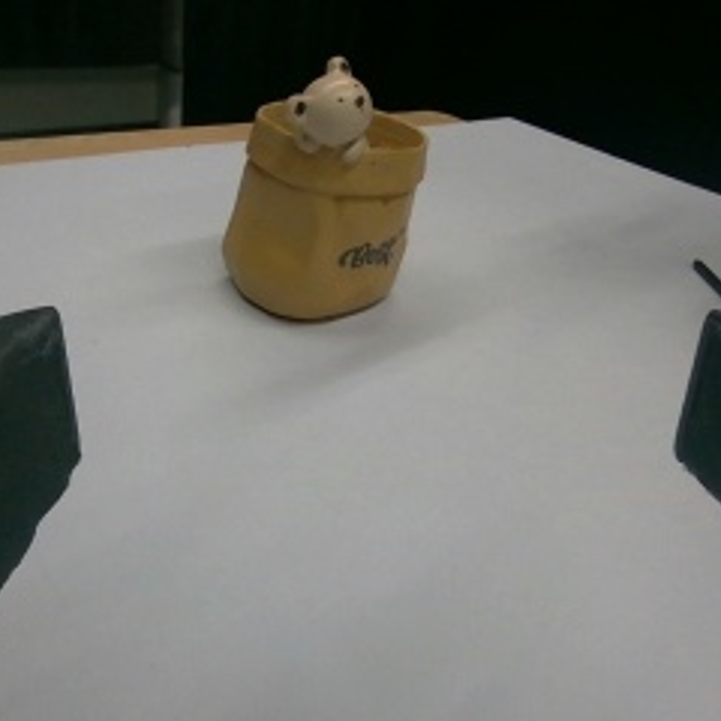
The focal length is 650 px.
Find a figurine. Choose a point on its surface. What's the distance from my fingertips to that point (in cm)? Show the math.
Where the fingertips would meet: at (388, 372), depth ≈ 11.2 cm
Figurine: at (331, 109), depth ≈ 23.3 cm
Forward = object depth - fingertip depth = 23.3 - 11.2 = 12.1 cm
Right of the fingertips ≈ -0.9 cm
Down from the fingertips ≈ -9.2 cm
Straight-line distance = √(forward² + right² + down²) = √(12.1² + (-0.9)² + (-9.2)²) = 15.2 cm
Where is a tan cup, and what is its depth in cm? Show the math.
Pixel: (313, 235)
Edge pixels: (239, 191), (408, 233)
Size in the image = √((408 - 239)² + (233 - 191)²) = 174 px
Physical size ≈ 7.6 cm
Distance from the camera = focal length × physical size / size in the image = 650 × 7.6 / 174 = 28.4 cm
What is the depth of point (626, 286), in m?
0.382
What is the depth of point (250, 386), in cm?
24.9
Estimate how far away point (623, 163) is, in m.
0.618
